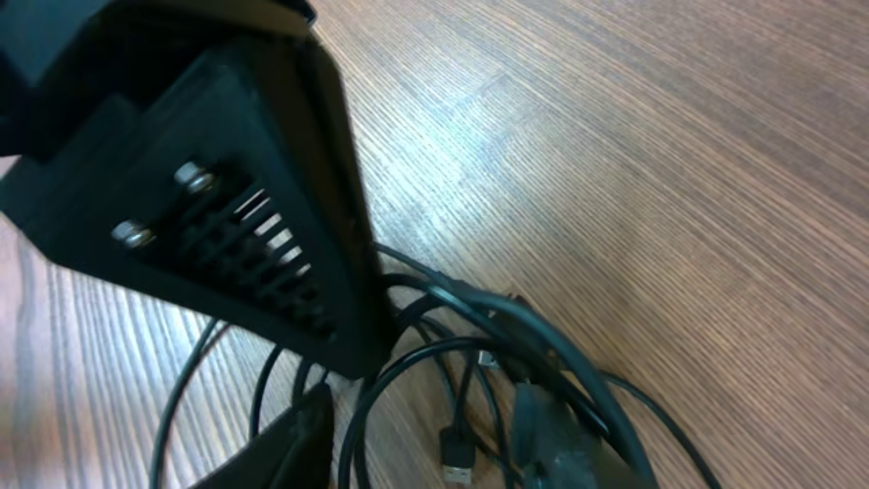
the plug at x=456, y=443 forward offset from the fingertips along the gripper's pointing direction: 6 centimetres
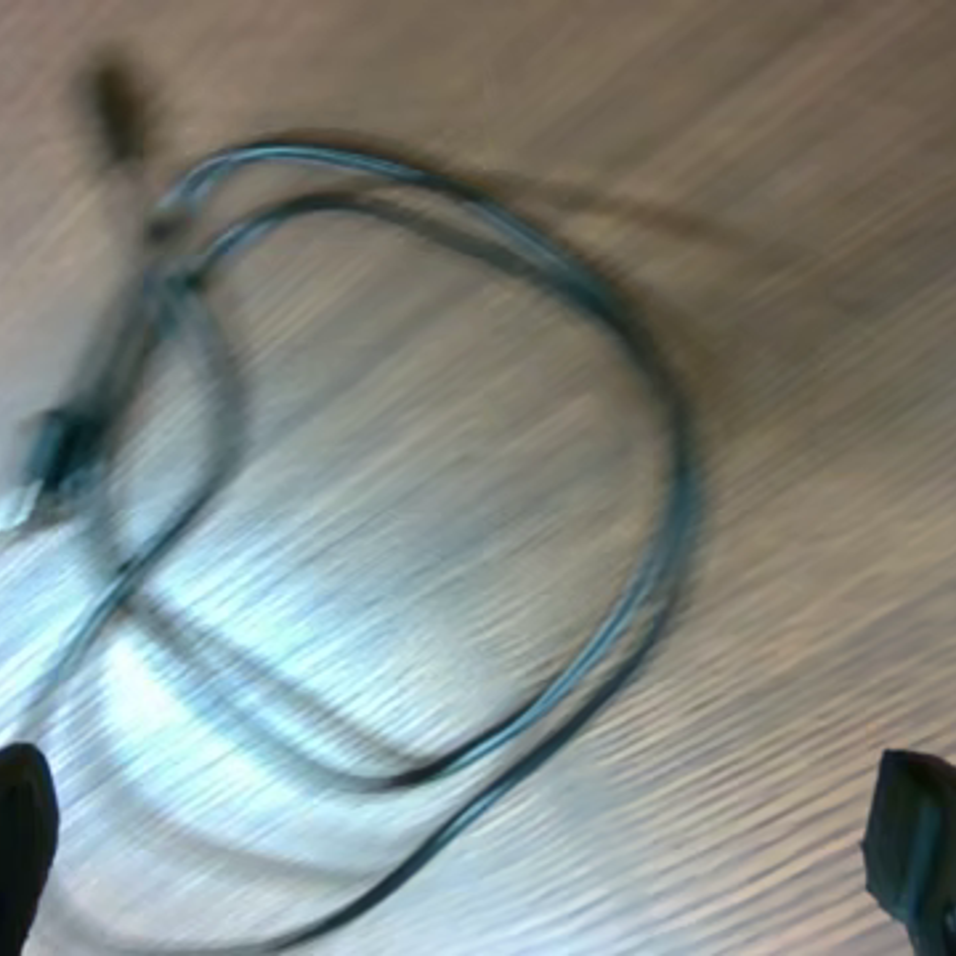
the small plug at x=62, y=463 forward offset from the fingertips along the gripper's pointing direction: 11 centimetres
